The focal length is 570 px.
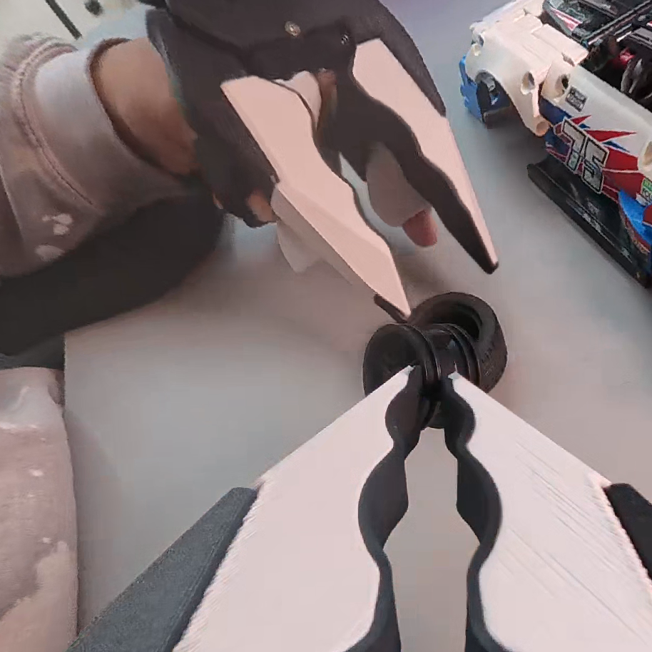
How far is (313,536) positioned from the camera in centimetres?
8.3

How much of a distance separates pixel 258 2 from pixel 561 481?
218 millimetres

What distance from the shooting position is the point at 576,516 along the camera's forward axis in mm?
79

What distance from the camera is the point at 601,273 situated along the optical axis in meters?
0.237

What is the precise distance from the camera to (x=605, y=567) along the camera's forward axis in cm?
6.9

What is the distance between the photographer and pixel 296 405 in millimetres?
269

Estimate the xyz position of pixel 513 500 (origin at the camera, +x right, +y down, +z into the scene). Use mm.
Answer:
(30, 28, 85)

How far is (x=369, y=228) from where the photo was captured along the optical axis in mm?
218

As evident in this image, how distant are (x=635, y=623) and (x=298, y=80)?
0.784 ft

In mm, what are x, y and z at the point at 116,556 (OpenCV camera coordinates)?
(-89, 105, 260)

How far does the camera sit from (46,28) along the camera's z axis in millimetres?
3654

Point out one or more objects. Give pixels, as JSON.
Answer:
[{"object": "tyre", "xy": [475, 334]}]

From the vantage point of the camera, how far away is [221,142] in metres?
0.226
